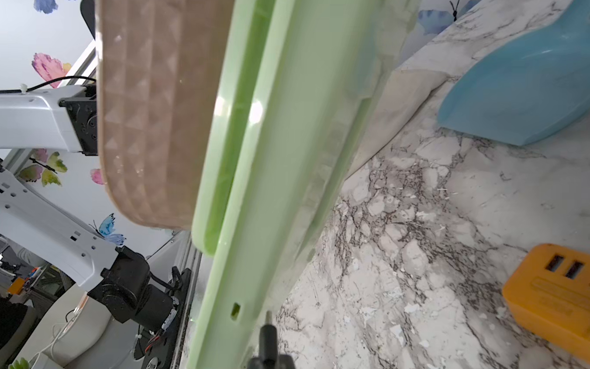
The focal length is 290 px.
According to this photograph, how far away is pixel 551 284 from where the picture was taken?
0.647 feet

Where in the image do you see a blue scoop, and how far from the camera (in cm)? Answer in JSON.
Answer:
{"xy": [535, 84], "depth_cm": 35.5}

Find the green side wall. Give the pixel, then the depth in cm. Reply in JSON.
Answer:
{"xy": [285, 129], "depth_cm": 7.4}

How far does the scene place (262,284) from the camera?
0.094 metres

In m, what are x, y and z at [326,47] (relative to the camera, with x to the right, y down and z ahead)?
(0.006, -0.027, 0.068)

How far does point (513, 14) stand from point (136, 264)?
0.672 m

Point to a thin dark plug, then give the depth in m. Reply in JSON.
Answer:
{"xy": [267, 334], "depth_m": 0.092}

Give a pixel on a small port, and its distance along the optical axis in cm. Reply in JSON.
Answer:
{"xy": [235, 310], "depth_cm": 10.0}

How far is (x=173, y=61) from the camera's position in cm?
8.1

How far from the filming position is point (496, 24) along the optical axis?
1.596 feet

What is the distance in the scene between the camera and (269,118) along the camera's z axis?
73 mm

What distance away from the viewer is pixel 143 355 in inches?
18.33

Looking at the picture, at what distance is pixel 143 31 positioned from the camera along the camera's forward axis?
0.255ft

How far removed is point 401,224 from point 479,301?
10.9 centimetres

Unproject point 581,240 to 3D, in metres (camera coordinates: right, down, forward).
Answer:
(0.203, 0.039, 0.233)

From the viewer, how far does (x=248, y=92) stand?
7.9 cm

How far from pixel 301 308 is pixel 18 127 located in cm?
34.5

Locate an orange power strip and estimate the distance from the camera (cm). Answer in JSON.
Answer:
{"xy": [589, 311], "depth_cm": 17.9}

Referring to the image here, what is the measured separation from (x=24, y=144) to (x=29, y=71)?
0.443 metres

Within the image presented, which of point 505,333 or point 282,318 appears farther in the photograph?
point 282,318

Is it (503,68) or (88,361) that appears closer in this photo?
(503,68)

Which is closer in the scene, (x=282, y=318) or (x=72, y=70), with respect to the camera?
(x=282, y=318)
